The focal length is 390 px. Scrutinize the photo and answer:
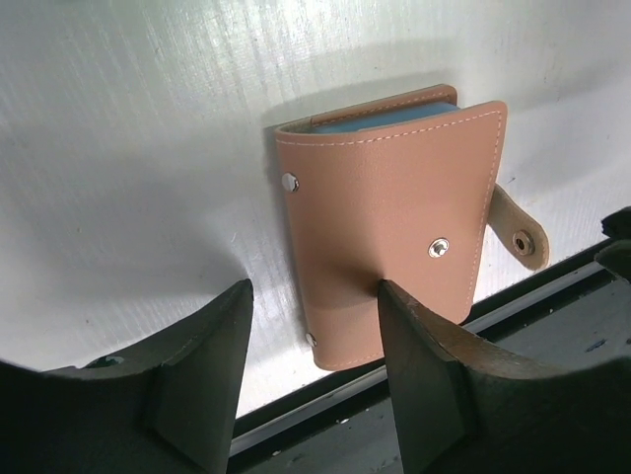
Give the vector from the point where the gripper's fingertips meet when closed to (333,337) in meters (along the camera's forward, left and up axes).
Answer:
(0.017, -0.010, -0.023)

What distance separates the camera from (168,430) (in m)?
0.066

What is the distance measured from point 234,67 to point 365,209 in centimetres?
6.1

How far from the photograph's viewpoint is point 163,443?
6.6 centimetres

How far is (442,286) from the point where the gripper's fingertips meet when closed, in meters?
0.062

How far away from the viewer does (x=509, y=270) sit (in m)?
0.217

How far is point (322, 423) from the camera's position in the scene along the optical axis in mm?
216

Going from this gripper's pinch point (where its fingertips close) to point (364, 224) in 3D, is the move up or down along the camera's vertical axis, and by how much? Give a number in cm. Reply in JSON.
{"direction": "up", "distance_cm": 2.4}

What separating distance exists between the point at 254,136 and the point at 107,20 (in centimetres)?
4.9

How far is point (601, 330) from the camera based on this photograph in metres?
0.295

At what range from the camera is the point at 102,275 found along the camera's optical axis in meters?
0.130

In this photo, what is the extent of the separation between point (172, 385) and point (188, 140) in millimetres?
78

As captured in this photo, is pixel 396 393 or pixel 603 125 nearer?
pixel 396 393

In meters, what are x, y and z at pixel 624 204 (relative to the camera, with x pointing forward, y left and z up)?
(0.231, -0.188, 0.023)

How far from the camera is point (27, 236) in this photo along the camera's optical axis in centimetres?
11.5

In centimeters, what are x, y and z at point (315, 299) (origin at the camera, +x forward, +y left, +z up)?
(15.7, -0.1, -2.3)

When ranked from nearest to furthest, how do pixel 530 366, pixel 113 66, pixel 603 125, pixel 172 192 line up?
pixel 530 366
pixel 113 66
pixel 172 192
pixel 603 125

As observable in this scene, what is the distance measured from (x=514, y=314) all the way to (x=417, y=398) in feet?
0.608

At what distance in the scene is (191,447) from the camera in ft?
0.258

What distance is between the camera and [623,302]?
0.287 metres

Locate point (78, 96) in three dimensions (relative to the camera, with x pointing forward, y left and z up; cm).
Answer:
(10.4, 6.4, 3.9)

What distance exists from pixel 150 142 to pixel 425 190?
3.67 inches

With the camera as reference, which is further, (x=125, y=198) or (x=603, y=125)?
(x=603, y=125)

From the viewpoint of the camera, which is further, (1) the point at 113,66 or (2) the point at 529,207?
(2) the point at 529,207

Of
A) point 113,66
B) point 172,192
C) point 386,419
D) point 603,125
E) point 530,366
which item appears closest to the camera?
point 530,366

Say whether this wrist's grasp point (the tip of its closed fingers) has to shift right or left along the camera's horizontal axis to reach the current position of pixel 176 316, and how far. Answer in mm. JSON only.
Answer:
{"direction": "left", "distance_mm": 51}

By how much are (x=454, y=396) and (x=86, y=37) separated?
118 mm
